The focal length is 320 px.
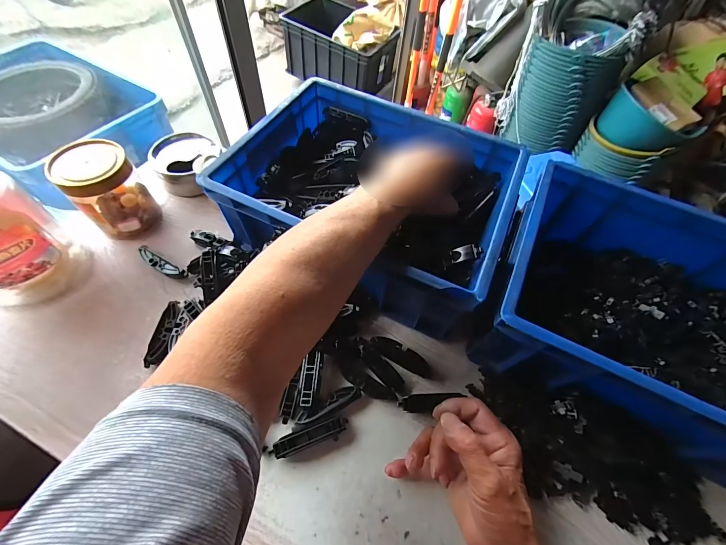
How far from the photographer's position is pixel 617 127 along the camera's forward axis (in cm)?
109.7

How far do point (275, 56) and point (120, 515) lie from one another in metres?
2.818

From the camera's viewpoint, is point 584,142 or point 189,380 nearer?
point 189,380

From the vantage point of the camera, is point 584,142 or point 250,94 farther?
point 584,142

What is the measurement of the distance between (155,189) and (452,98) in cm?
143.9

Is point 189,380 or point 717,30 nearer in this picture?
point 189,380

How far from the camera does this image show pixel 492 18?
1.251 m

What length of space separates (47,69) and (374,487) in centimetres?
150.6

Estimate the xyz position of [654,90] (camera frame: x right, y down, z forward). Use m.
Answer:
(0.972, -0.605, 1.062)

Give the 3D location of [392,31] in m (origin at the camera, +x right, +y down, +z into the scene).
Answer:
(0.162, -1.331, 1.760)

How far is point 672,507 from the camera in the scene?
1.037 ft

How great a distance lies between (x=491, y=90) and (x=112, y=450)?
159.9 centimetres

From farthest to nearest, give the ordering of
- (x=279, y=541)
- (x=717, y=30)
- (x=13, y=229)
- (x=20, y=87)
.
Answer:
(x=717, y=30), (x=20, y=87), (x=13, y=229), (x=279, y=541)

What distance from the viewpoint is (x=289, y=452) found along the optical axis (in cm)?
32.4

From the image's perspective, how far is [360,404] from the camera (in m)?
0.367

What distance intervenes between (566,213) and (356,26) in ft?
6.044

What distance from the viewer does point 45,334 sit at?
372mm

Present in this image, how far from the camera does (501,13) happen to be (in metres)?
1.222

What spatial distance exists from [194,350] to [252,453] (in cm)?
6.4

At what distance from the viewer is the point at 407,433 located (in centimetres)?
34.9

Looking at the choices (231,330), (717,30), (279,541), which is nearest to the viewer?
(231,330)

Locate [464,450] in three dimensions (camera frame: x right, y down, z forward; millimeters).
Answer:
(85, 150, 269)

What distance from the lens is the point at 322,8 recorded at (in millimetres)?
1915
